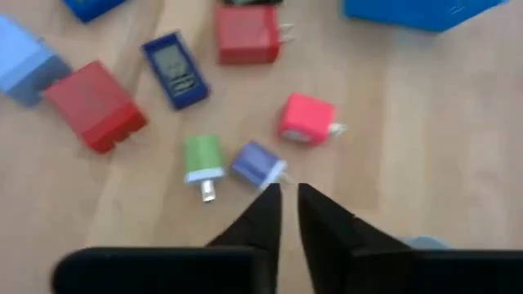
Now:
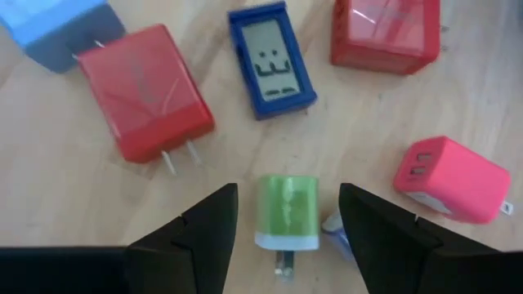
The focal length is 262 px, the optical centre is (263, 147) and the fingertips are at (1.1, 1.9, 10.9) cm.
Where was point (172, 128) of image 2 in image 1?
[116, 122]
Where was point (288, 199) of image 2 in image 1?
[200, 149]
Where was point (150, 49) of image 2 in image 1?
[92, 78]
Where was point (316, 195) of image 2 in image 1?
[219, 143]
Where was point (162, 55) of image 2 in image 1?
[101, 81]
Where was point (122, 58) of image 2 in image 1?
[74, 87]
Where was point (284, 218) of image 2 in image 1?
[199, 160]
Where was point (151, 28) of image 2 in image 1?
[90, 65]
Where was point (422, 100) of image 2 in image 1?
[286, 76]
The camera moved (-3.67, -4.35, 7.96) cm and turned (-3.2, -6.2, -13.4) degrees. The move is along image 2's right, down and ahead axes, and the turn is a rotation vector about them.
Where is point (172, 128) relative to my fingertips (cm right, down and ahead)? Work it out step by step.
In image 1: (116, 122)
Lens distortion: small
With the camera's turn undone = (116, 122) rotated by (3.2, 6.2, 13.4) degrees = (161, 80)
Disparity in y = 80 − 128 = -48 px
Pixels from centre = 80 − 147 = -67 px
Depth = (focal length × move down − pixels from centre × move ahead) / disparity = (262 × (-4.35) − (-67) × 7.96) / (-48) = (-1139.7 − (-533.32)) / (-48) = -606.38 / (-48) = 12.6 cm
Right of the camera = (x − centre x) × depth / focal length = (172 − 263) × 12.6 / 262 = -4.4 cm
Down from the camera = (y − centre y) × depth / focal length = (128 − 147) × 12.6 / 262 = -0.9 cm
From the fingertips = (right, down, depth) − fingertips = (-4.4, -0.9, 12.6) − (1.1, 1.9, 10.9) = (-5.5, -2.8, 1.7) cm
Is that point where the fingertips would close? no
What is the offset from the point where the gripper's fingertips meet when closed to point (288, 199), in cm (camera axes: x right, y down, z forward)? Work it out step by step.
In image 1: (200, 149)
Lens distortion: small
With the camera's turn undone = (200, 149) rotated by (3.2, 6.2, 13.4) degrees = (232, 123)
Disparity in y = 123 − 199 = -76 px
Pixels from centre = 123 − 147 = -24 px
Depth = (focal length × move down − pixels from centre × move ahead) / disparity = (262 × (-4.35) − (-24) × 7.96) / (-76) = (-1139.7 − (-191.04)) / (-76) = -948.66 / (-76) = 12.5 cm
Right of the camera = (x − centre x) × depth / focal length = (288 − 263) × 12.5 / 262 = 1.2 cm
Down from the camera = (y − centre y) × depth / focal length = (199 − 147) × 12.5 / 262 = 2.5 cm
From the fingertips = (right, down, depth) − fingertips = (1.2, 2.5, 12.5) − (1.1, 1.9, 10.9) = (0.1, 0.6, 1.6) cm
Is that point where the fingertips would close? maybe
